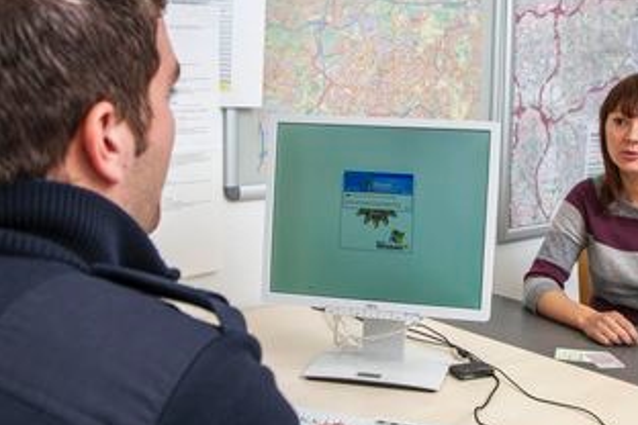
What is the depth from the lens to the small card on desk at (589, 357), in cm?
178.9
